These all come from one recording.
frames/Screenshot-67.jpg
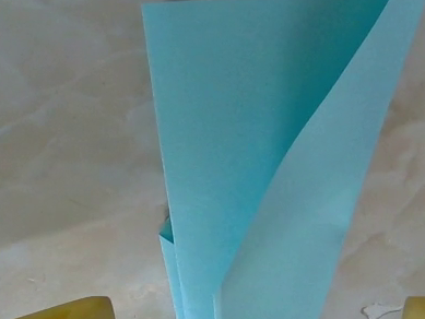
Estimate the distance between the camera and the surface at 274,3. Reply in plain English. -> The depth of the surface at 274,3 is 109 mm.
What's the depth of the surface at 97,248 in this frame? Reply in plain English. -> The depth of the surface at 97,248 is 122 mm.
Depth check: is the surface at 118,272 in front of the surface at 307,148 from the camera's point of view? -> No.
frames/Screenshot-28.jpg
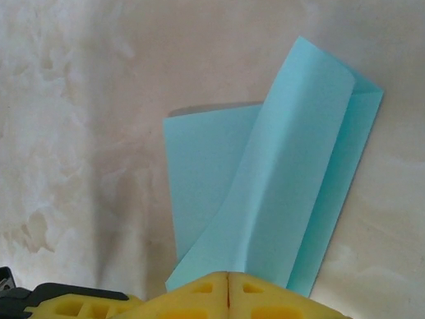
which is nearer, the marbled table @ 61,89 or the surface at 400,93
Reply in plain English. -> The nearer to the camera, of the marbled table @ 61,89 and the surface at 400,93, is the surface at 400,93.
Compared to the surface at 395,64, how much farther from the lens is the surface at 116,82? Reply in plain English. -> Seen from the camera, the surface at 116,82 lies further off than the surface at 395,64 by about 69 mm.
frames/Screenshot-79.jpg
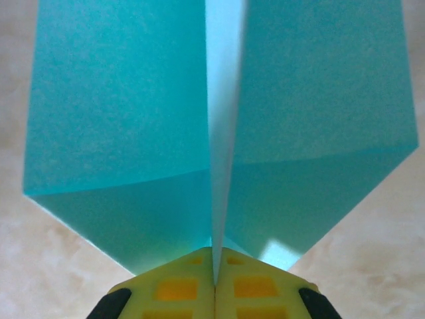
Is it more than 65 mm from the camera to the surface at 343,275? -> Yes.
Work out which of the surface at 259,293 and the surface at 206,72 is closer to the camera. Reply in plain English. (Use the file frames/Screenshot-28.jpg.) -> Measured from the camera, the closer of the surface at 259,293 and the surface at 206,72 is the surface at 259,293.
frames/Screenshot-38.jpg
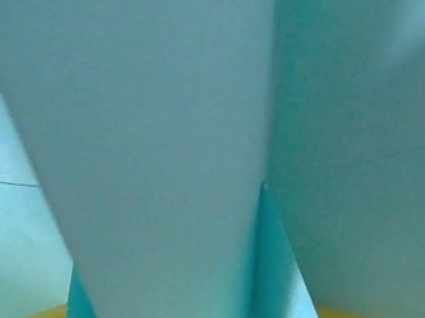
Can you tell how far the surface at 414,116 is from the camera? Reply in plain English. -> Seen from the camera, the surface at 414,116 lies at a depth of 95 mm.
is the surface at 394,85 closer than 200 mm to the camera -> Yes.
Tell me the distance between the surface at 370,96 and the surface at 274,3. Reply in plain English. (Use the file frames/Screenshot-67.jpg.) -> The 3D distance between the surface at 370,96 and the surface at 274,3 comes to 35 mm.
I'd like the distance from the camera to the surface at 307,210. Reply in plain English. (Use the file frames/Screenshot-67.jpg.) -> Seen from the camera, the surface at 307,210 lies at a depth of 112 mm.
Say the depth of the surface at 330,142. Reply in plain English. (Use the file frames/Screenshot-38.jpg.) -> The surface at 330,142 lies at roughly 98 mm from the camera.
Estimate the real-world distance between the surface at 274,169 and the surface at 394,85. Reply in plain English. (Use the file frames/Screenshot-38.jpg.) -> The distance from the surface at 274,169 to the surface at 394,85 is 28 mm.
